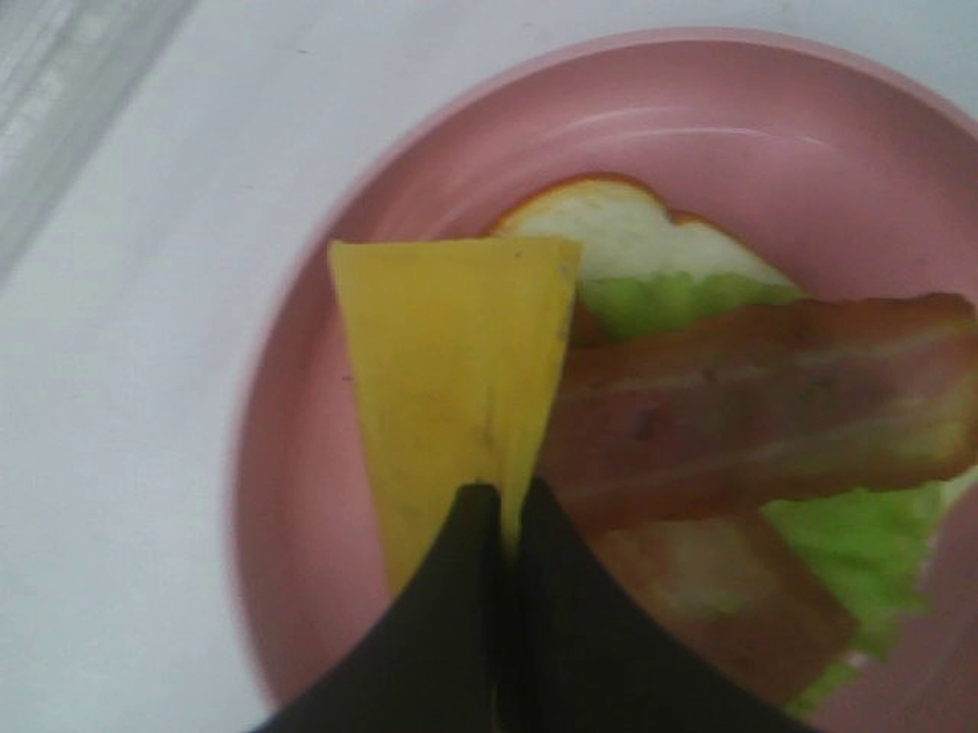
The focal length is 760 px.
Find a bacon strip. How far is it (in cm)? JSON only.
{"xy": [755, 405], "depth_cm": 17.0}
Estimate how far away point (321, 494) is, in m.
0.197
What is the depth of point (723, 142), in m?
0.200
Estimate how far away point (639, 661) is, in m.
0.071
